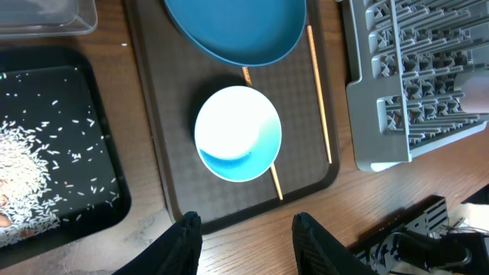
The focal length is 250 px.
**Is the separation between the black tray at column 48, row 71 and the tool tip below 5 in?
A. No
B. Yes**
A

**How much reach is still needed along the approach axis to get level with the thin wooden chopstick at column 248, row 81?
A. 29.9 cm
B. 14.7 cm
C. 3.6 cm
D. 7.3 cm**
A

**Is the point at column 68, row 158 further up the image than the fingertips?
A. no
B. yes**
B

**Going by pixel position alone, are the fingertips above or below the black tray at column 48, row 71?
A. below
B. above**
A

